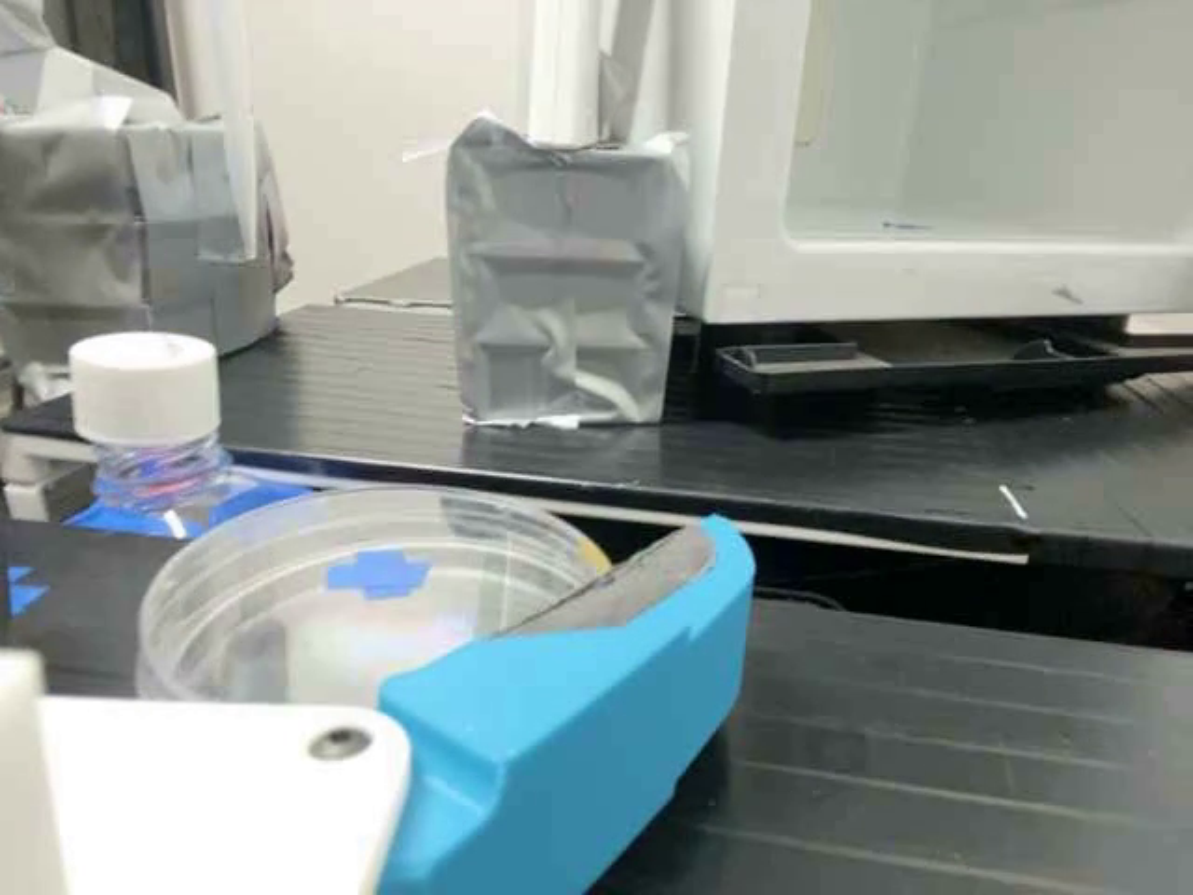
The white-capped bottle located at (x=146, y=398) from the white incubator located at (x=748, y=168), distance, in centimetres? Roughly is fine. About 24cm.
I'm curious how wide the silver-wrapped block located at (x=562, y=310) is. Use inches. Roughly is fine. About 4in.
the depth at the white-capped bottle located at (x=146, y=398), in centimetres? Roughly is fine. About 24cm.
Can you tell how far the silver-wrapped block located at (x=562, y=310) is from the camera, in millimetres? About 333mm.
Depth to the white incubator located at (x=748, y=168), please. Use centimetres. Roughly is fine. About 33cm.
